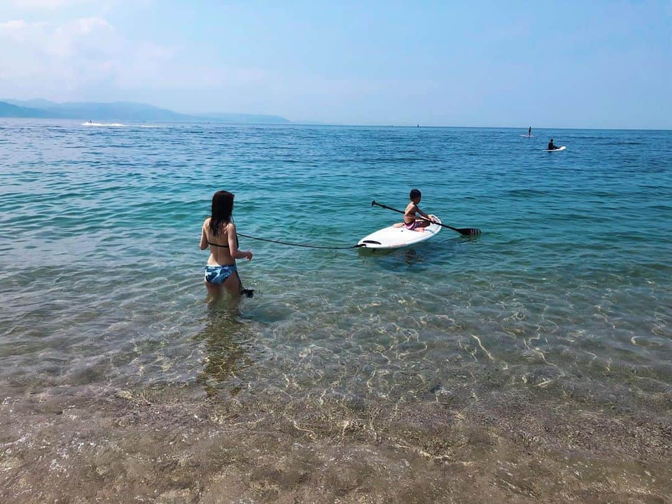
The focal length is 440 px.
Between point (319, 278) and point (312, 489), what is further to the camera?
point (319, 278)

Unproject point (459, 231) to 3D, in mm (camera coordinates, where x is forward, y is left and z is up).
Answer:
(13636, -3857, 655)

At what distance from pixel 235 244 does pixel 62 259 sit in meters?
5.96

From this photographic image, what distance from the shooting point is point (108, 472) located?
416 centimetres

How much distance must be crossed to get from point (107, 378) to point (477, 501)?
15.6ft

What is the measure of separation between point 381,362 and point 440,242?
743 cm

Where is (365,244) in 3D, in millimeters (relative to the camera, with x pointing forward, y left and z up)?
(11711, -786, 211)

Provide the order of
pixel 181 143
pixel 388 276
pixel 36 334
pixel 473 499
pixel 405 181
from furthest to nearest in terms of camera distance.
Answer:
pixel 181 143, pixel 405 181, pixel 388 276, pixel 36 334, pixel 473 499

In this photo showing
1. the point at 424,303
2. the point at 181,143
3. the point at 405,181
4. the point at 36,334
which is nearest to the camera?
the point at 36,334

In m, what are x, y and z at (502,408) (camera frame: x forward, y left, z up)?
(5.35, -2.04, -1.92)

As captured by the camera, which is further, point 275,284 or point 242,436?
point 275,284

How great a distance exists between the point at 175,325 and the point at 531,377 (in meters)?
5.62

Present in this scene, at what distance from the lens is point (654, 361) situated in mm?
6426

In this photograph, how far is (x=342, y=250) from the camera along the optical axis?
1215 cm

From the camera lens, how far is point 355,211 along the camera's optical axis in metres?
17.7

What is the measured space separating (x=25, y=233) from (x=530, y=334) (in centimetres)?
1348

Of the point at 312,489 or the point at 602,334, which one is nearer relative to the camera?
the point at 312,489

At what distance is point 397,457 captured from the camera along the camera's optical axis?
4.46 m

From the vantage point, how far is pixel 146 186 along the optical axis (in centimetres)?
2149

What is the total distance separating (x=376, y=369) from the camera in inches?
243

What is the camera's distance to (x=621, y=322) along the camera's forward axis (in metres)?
7.70

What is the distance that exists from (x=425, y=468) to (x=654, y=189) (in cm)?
2530

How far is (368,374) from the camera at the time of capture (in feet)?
19.9
